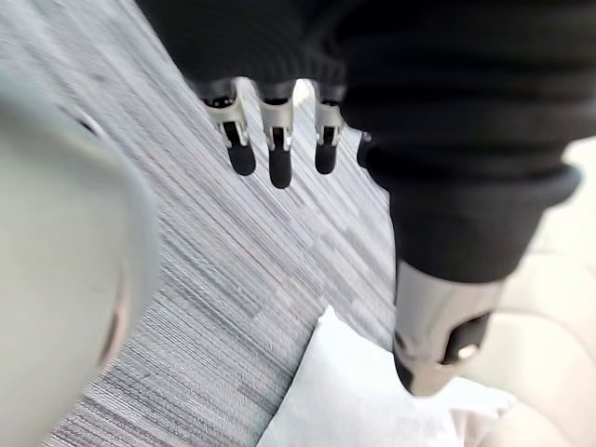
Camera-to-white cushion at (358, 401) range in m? roughly 0.506 m
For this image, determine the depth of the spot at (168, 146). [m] roughly 0.554 m
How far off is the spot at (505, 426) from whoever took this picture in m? roughly 0.487 m
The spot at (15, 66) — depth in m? roughly 0.439 m
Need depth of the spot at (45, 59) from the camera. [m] roughly 0.463 m
